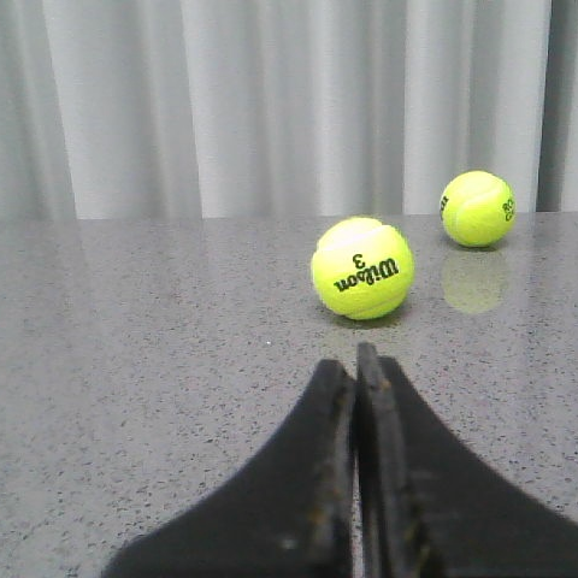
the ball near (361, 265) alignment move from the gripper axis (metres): 0.009 right / 0.054 down
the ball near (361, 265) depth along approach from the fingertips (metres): 0.238
